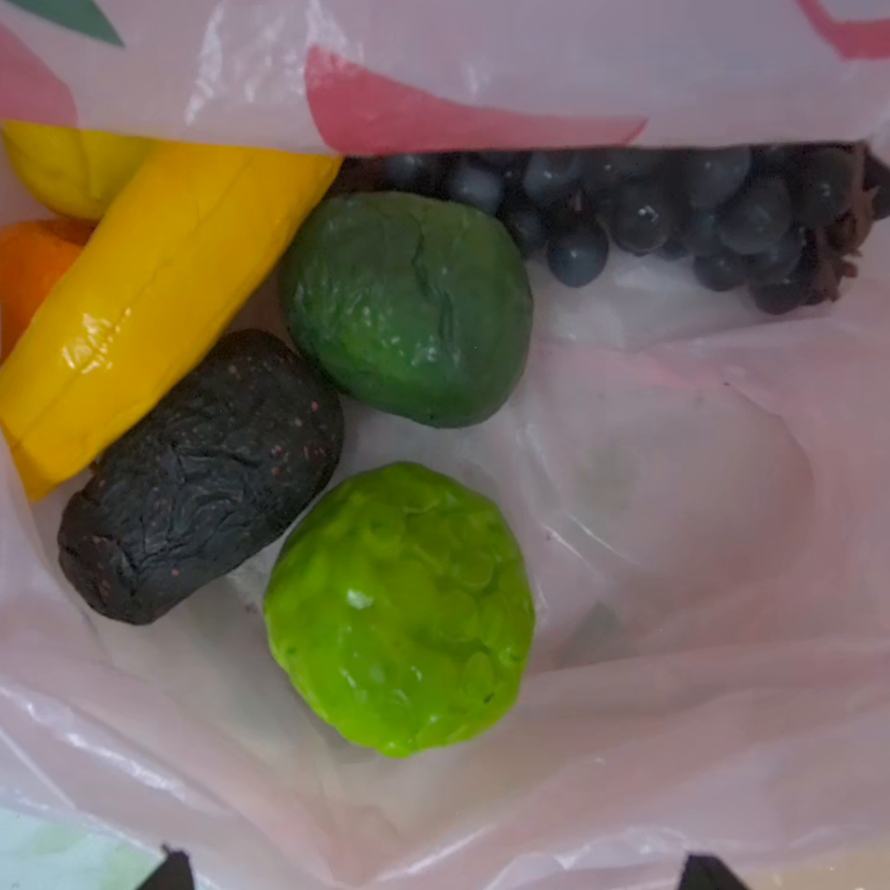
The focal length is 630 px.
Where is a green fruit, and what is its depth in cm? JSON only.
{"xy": [396, 601], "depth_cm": 14.4}
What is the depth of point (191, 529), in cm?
15.8
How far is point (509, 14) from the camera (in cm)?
10.0
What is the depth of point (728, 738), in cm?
15.3
